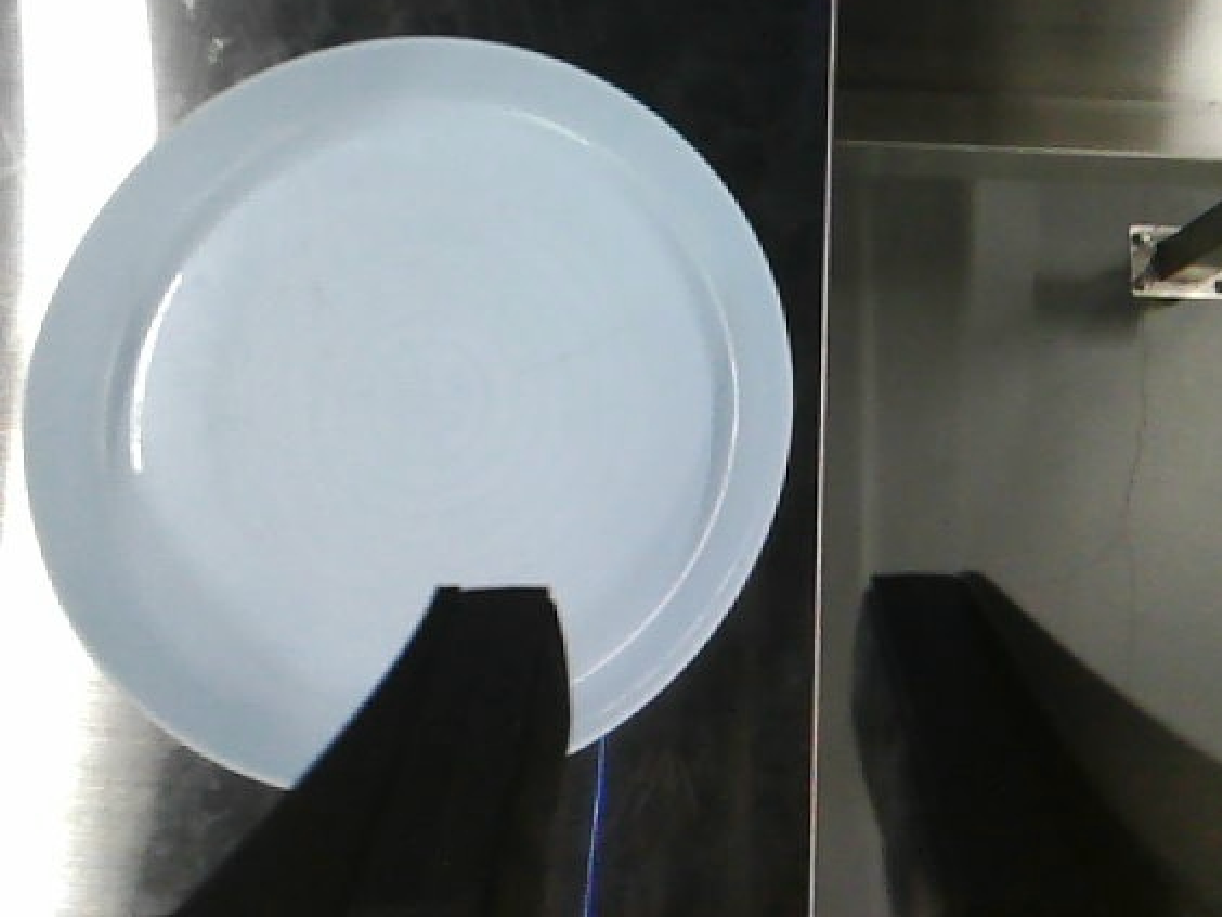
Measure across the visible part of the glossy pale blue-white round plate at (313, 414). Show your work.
Actual span ≈ 17.8 cm
Endpoints: (26, 451), (787, 355)
Span in pixels = √((787 - 26)² + (451 - 355)²) = 767 px
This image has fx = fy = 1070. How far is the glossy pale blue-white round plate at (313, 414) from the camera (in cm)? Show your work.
Depth = focal length × actual span / span in pixels = 1070 × 17.8 / 767 = 24.8 cm
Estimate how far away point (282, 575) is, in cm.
26.0
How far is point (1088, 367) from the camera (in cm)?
112.1
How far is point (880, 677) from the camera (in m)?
0.10
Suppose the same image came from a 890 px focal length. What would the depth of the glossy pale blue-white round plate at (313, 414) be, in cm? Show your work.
Depth = focal length × actual span / span in pixels = 890 × 17.8 / 767 = 20.7 cm
